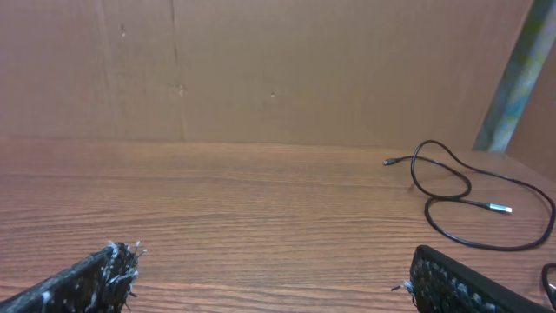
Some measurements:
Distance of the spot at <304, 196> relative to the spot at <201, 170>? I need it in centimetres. 19.7
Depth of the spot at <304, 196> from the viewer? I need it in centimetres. 45.5
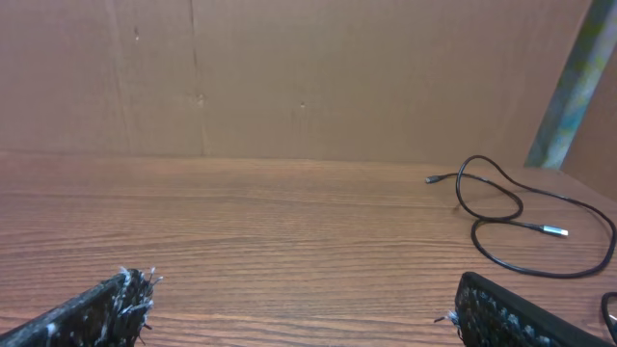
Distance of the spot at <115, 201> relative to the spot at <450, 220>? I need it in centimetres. 50.5
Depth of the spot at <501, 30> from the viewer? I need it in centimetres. 54.4
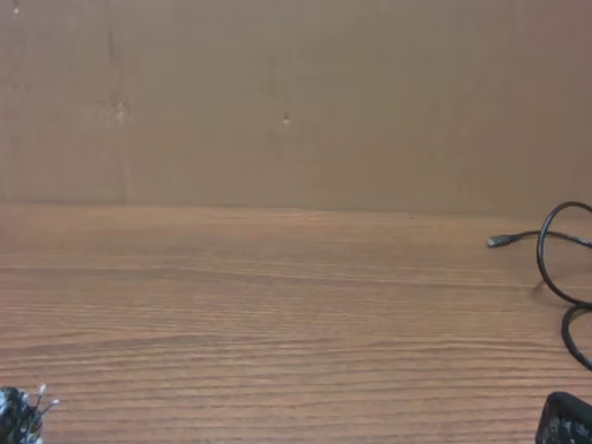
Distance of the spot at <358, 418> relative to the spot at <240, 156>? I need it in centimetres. 36.8
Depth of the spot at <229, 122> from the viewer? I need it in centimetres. 60.0
